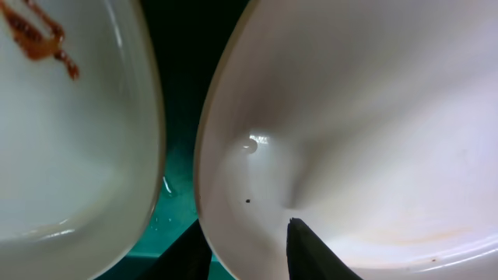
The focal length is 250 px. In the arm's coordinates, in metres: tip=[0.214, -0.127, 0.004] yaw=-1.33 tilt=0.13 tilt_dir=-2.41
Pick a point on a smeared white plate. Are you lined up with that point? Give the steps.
Smeared white plate: at (82, 125)
Going straight down, the gripper lands at: (247, 217)
Gap right in the image ≈ -0.047 m
Gap up in the image ≈ 0.044 m
Image right, in the arm's axes = (cos(yaw), sin(yaw)) = (cos(-1.33), sin(-1.33)) = (0.238, -0.971)
Image up, in the arm's axes = (-sin(yaw), cos(yaw)) = (0.971, 0.238)
Move = gap right * image right + gap up * image up = -0.047 * (0.238, -0.971) + 0.044 * (0.971, 0.238) = (0.032, 0.056) m
Target = tip + move = (0.214, -0.127) + (0.032, 0.056) = (0.246, -0.071) m
Distance to move = sqrt(0.032^2 + 0.056^2) = 0.064 m
Lined up (within 0.02 m)? 0.064 >= 0.02, so no
